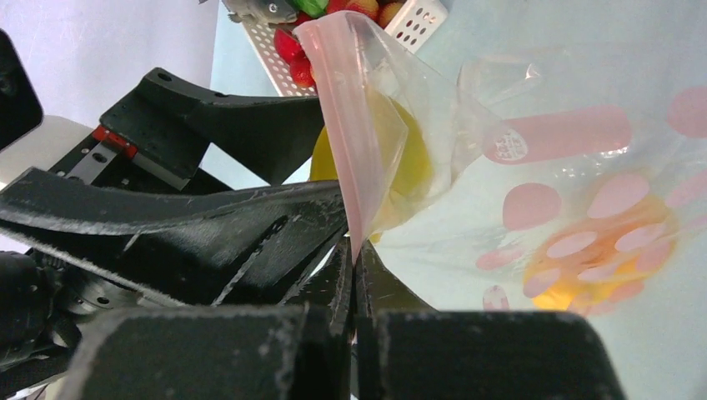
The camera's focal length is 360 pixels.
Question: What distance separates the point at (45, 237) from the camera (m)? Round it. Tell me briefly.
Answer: The distance between the lens and the point at (45, 237) is 0.11 m.

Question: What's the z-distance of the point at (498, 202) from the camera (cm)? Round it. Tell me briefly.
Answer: Relative to the camera, the point at (498, 202) sits at a depth of 36 cm.

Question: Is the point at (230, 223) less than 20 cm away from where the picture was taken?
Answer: yes

